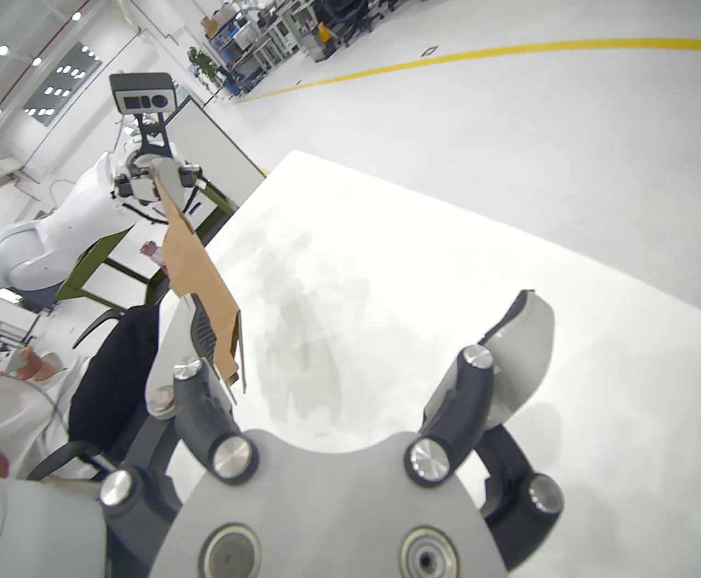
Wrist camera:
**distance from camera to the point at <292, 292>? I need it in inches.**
16.6

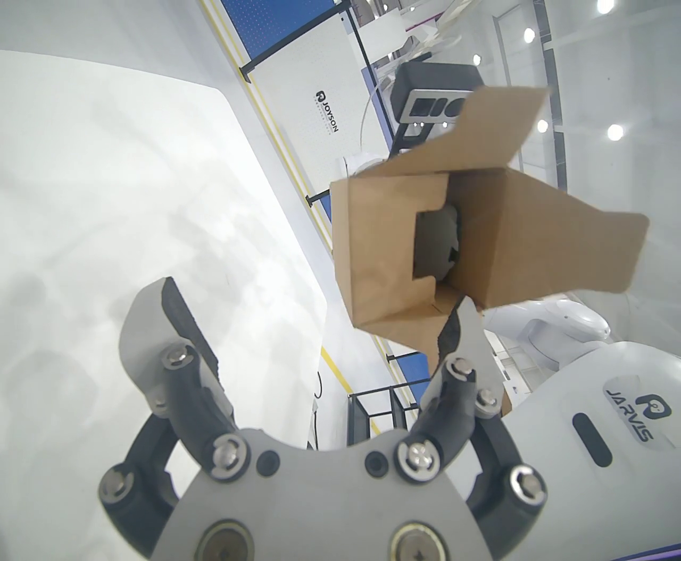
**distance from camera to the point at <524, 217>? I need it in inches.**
4.7

